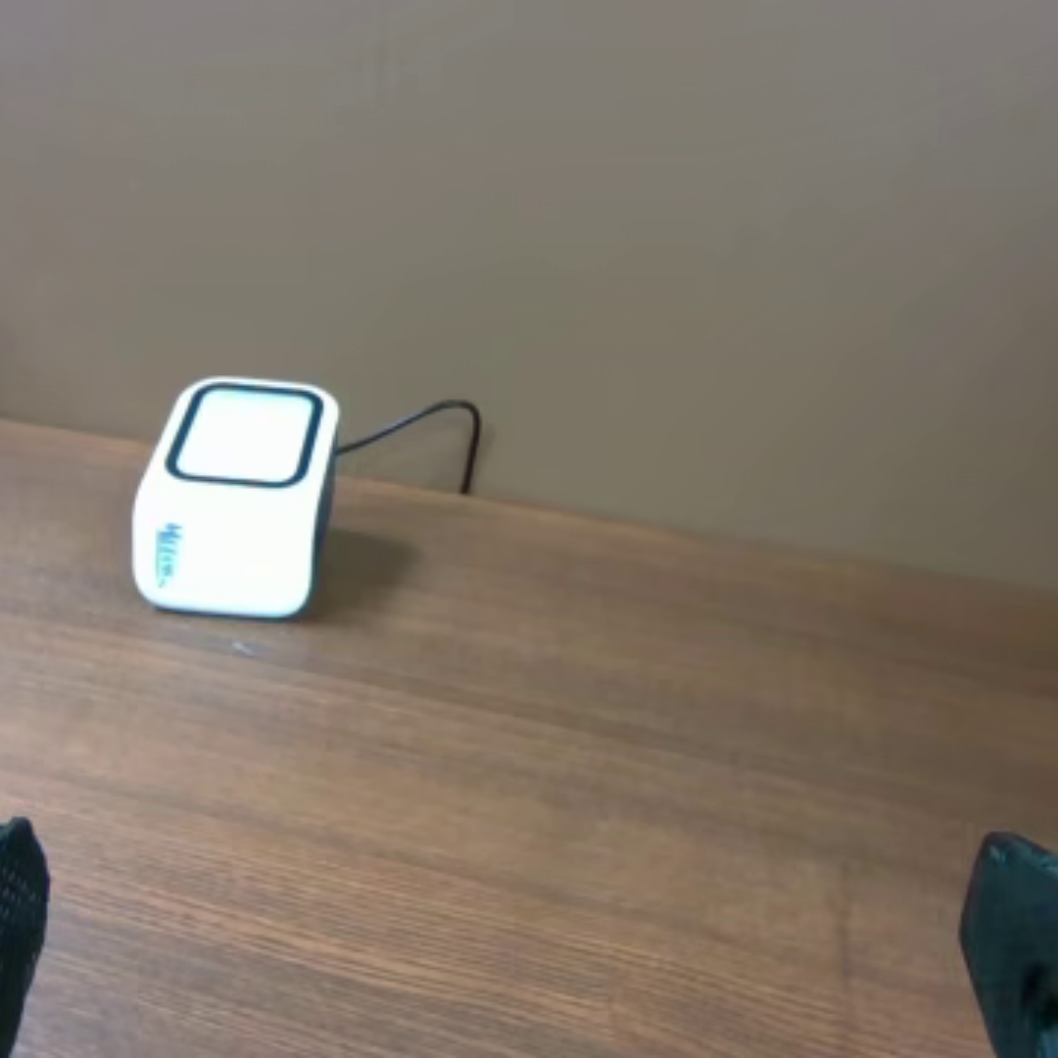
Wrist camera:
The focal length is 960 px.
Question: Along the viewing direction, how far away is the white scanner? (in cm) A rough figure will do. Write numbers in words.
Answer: Forty-eight centimetres

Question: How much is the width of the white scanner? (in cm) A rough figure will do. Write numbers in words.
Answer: Nine centimetres

